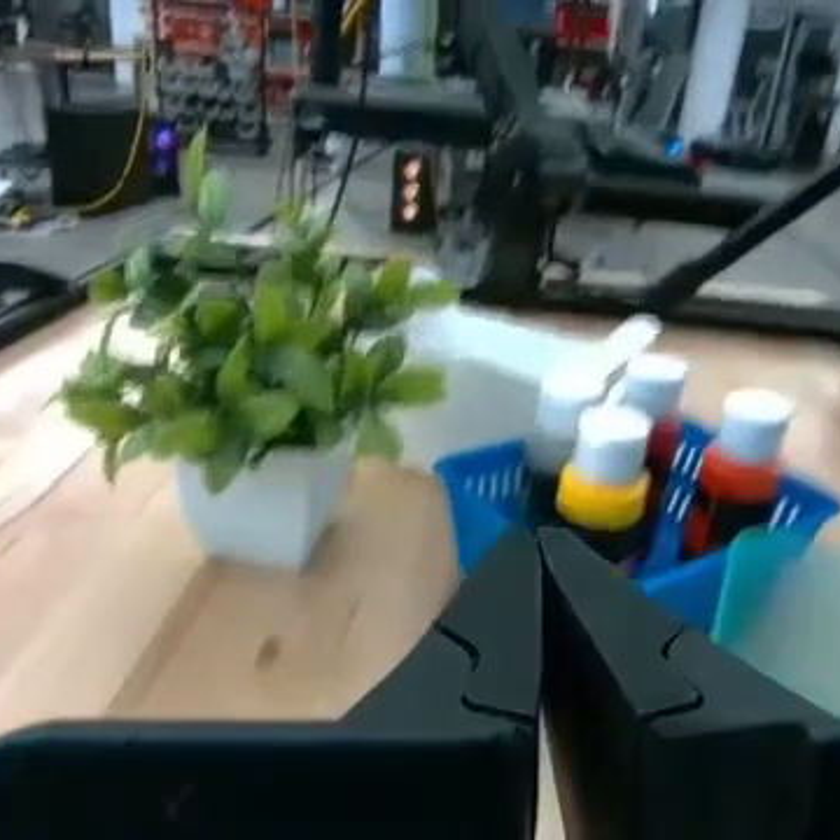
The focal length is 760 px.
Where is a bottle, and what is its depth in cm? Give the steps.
Position in the image: (736, 491)
Opposite edges: (701, 468), (779, 487)
Size in pixels = sqrt((779 - 701)^2 + (487 - 468)^2) = 80 px
Actual size: about 3.2 cm
Depth = focal length * actual size / size in pixels = 760 * 3.2 / 80 = 30.4 cm
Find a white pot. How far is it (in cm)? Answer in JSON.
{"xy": [260, 523], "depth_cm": 33.4}
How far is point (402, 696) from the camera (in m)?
0.061
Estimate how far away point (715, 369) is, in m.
0.630
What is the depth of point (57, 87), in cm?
404.8
